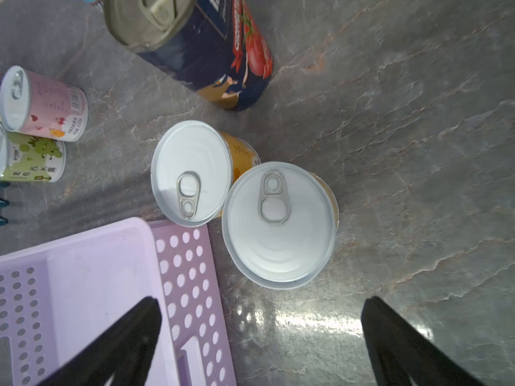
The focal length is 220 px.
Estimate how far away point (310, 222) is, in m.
0.13
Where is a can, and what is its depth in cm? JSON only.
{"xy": [43, 106], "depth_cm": 26.3}
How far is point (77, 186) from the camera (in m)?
0.31
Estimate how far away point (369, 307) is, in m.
0.09
